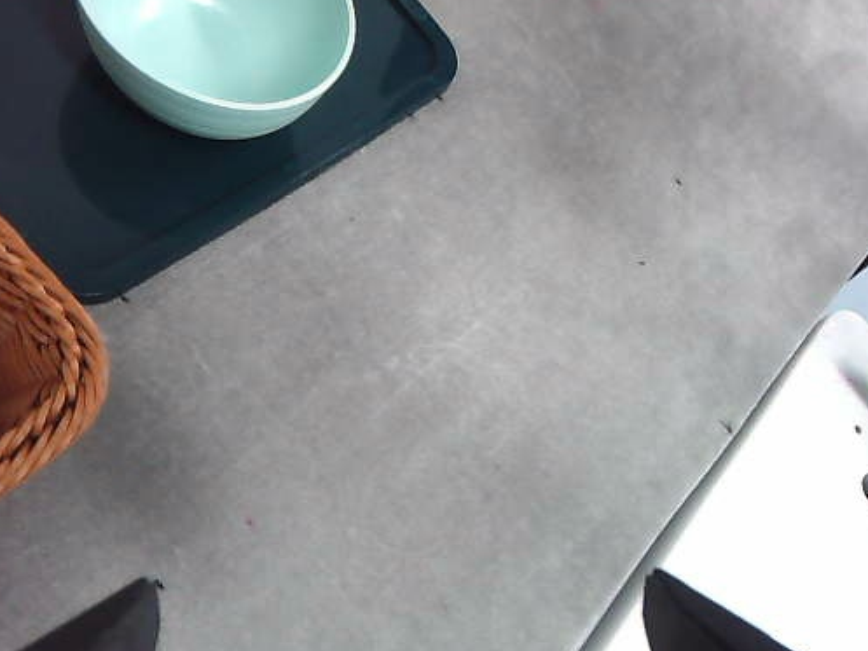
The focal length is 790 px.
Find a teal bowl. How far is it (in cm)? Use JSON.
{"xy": [226, 63], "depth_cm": 39.4}
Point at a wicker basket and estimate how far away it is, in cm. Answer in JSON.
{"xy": [4, 348], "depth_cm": 28.3}
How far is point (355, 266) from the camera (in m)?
0.391
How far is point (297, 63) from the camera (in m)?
0.383
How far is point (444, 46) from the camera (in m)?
0.453
